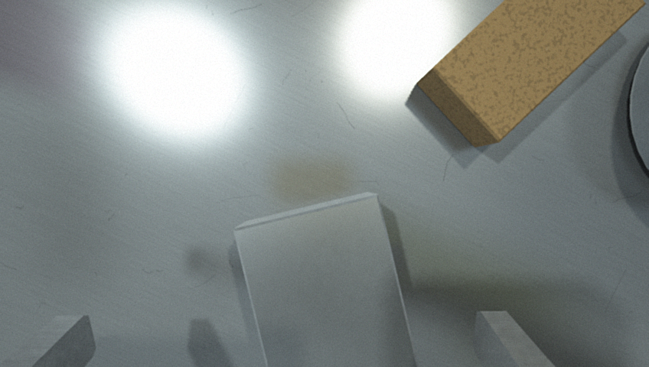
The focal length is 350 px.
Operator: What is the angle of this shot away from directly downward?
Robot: 2°
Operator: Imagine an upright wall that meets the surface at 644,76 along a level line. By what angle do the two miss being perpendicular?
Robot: 90°
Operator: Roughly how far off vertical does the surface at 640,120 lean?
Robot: 0°
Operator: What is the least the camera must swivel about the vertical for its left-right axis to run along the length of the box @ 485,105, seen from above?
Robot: 43°
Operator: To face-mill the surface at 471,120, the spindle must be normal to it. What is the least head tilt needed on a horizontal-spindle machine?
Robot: 0°
